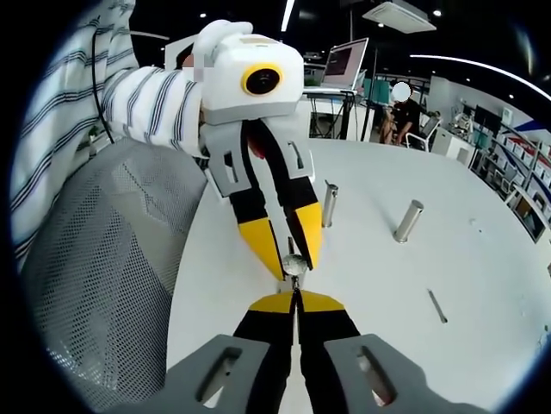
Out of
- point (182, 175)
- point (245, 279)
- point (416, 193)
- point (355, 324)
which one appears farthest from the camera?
point (416, 193)

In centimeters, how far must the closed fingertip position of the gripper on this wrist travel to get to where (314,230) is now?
5.1

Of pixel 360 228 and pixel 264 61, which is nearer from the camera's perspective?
pixel 264 61

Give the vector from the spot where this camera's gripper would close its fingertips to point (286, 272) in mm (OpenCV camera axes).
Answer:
(-5, -18, 1)

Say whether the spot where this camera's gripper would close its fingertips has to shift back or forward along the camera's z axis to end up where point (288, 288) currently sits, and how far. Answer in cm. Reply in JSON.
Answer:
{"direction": "forward", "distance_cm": 5.4}

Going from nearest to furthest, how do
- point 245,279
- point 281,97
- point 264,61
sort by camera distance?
point 264,61, point 281,97, point 245,279

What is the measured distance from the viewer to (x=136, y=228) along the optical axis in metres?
0.183

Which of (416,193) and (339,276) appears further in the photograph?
(416,193)

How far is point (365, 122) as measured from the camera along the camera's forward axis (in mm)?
1657

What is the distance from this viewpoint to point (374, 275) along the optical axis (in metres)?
0.190

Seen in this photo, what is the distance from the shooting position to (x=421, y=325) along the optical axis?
13.1 cm

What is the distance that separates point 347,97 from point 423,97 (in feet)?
17.665

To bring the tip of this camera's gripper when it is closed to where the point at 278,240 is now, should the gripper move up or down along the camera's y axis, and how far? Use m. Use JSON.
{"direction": "up", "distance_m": 0.025}

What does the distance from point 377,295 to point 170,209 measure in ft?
1.036

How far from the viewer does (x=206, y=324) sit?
0.140 m

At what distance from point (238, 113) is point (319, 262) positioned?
176 mm

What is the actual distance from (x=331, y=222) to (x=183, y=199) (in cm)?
24.8

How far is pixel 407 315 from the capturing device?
14.5 centimetres

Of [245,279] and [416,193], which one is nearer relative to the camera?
[245,279]

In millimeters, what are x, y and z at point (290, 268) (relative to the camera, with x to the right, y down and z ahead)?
(3, 41, 126)

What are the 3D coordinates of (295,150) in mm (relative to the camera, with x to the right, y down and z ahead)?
(7, -49, 141)

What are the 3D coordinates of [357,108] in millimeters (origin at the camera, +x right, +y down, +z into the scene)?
(774, -1130, 1666)

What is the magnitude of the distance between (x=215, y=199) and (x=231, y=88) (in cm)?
22.8

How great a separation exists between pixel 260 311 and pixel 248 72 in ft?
0.449

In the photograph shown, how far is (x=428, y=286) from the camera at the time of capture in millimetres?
168

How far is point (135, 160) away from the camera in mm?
199

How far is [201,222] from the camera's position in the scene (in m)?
0.252
